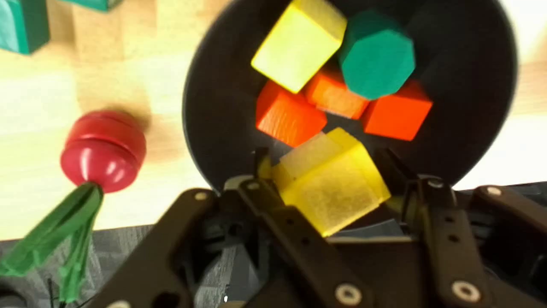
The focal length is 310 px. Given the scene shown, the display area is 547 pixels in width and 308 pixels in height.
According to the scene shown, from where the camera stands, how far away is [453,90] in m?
0.186

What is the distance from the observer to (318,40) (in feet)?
0.520

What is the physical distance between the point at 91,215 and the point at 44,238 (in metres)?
0.029

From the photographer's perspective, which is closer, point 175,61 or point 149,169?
point 175,61

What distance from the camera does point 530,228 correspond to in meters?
0.099

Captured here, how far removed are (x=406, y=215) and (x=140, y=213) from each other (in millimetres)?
266

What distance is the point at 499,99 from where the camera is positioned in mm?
161

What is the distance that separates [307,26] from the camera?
0.504 feet

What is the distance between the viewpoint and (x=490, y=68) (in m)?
0.159

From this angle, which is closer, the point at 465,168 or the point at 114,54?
the point at 465,168

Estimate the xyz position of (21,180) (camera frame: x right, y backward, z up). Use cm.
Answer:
(-22.7, -28.2, -2.2)

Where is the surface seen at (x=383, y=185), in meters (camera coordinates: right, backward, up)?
(0.047, -0.136, -0.013)

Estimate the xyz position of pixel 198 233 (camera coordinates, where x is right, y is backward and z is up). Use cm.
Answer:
(-2.5, -10.3, -2.5)

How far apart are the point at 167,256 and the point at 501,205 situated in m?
0.109

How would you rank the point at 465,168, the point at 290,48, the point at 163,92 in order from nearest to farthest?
the point at 290,48 → the point at 465,168 → the point at 163,92

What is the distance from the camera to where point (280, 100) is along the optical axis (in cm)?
18.5

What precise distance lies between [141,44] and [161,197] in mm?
148

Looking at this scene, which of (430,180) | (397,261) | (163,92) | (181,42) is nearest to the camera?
(397,261)

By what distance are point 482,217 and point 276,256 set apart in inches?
3.07

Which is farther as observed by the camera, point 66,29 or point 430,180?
point 66,29

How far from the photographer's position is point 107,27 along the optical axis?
19.7cm

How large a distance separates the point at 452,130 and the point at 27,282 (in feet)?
8.708

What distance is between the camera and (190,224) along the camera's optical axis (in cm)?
9.8
